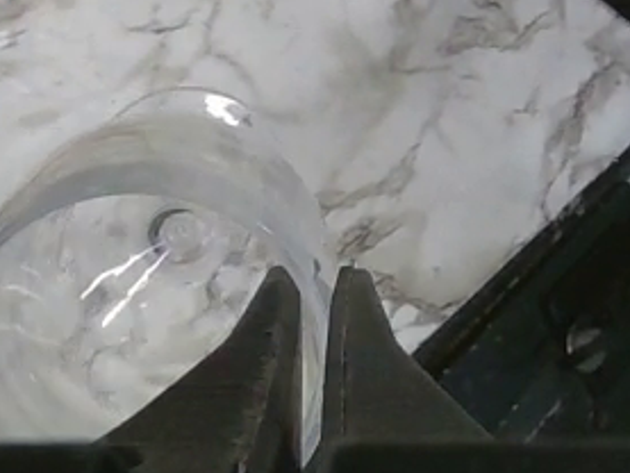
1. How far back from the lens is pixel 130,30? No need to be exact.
It's 37 centimetres away.
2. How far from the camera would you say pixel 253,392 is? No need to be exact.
9 centimetres from the camera.
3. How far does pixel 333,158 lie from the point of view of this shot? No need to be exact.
42 centimetres or so.
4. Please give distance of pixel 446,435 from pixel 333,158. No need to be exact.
34 centimetres
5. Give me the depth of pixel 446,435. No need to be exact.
Roughly 8 centimetres.
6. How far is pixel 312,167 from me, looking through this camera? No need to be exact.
About 41 centimetres from the camera.
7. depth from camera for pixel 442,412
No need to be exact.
It's 9 centimetres away.
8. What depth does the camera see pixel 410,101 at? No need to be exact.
It's roughly 45 centimetres from the lens.
